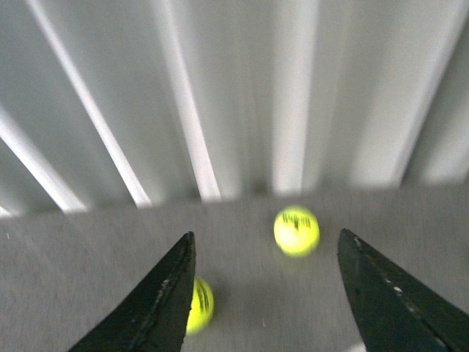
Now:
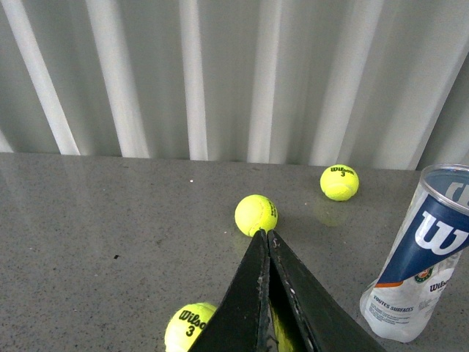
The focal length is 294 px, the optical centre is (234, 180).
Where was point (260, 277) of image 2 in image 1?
on the gripper
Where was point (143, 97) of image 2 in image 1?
[56, 154]
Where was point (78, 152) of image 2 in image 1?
[9, 214]
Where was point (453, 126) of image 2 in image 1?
[440, 138]
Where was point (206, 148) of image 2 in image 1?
[146, 195]
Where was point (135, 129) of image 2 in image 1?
[59, 186]
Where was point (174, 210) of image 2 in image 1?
[104, 291]
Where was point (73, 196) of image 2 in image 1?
out of view
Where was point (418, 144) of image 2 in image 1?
[397, 164]
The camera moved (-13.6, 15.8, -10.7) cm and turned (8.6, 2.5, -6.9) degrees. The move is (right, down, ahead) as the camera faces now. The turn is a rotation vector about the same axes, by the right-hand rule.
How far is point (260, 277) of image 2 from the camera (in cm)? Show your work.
In image 1: it moves with the camera, so can't triangulate
Depth: about 7.4 cm
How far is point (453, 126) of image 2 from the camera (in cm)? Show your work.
In image 1: (440, 138)
Lens distortion: small
With the camera's turn undone = (440, 138) rotated by (-8.6, -2.5, 6.9) degrees = (422, 206)
Disparity in y = 206 - 126 = 80 px
Pixels from centre = 206 - 180 = 26 px
Depth = (focal length * move down - pixels from centre * move ahead) / disparity = (294 * 15.8 - 26 * (-10.7)) / 80 = (4645.2 - (-278.2)) / 80 = 4923.4 / 80 = 61.5 cm
